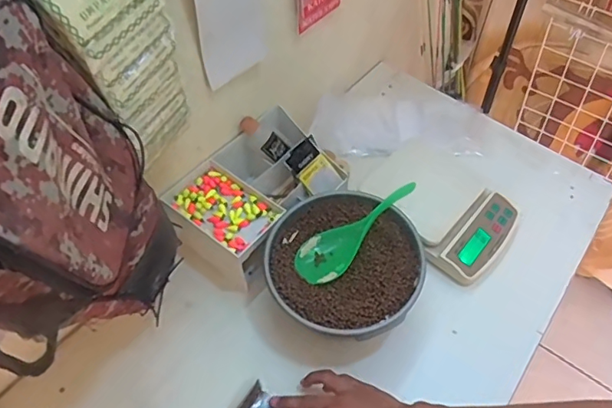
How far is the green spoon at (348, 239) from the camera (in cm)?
68.6
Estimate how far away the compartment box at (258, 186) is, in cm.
76.9
